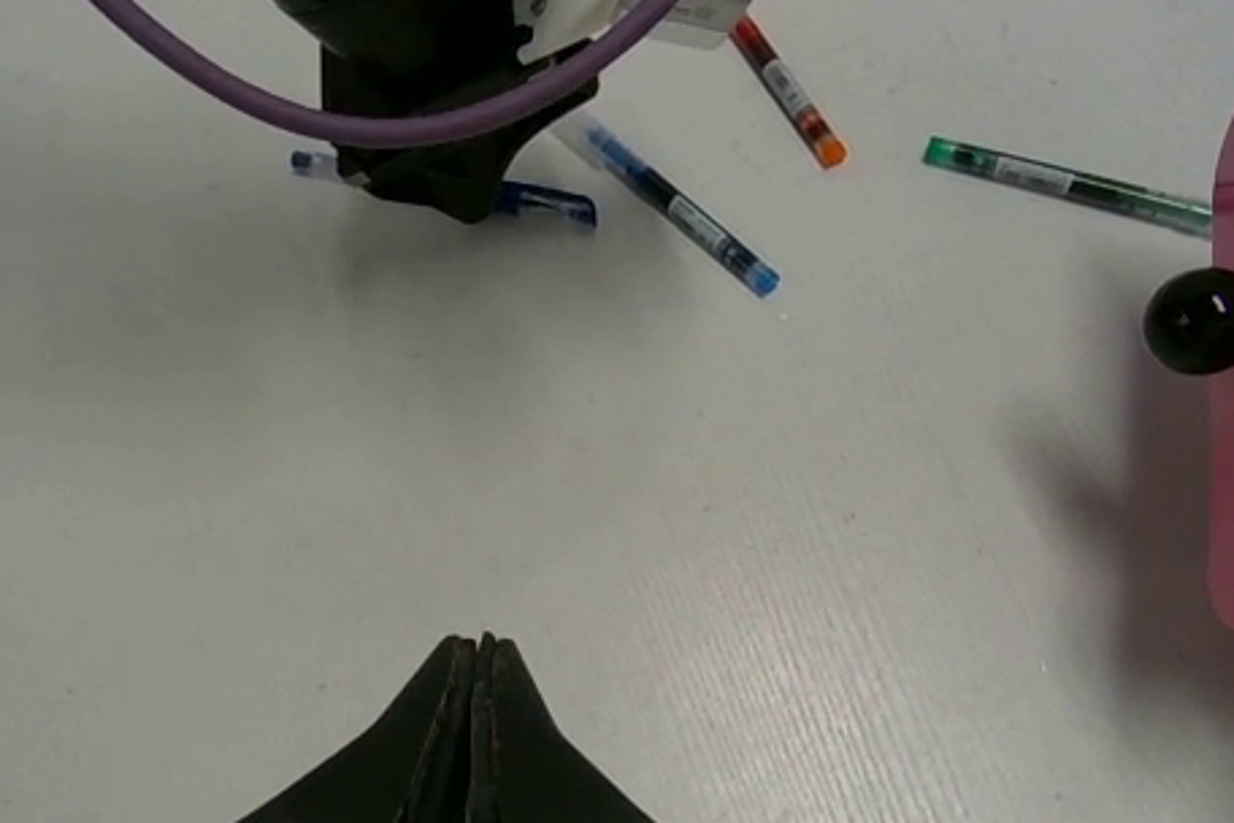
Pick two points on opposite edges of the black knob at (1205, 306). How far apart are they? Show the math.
Actual span ≈ 3.0 cm
Edges: (1205, 269), (1205, 374)
Span in the image = 374 − 269 = 105 px
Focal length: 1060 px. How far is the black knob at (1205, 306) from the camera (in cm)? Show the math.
Distance = focal length × actual span ÷ span in the image = 1060 × 3.0 ÷ 105 = 30.3 cm
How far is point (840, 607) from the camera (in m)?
0.383
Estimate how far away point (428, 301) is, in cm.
45.7
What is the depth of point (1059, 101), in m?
0.449
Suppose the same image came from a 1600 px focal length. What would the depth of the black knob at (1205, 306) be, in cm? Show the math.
Distance = focal length × actual span ÷ span in the image = 1600 × 3.0 ÷ 105 = 45.7 cm
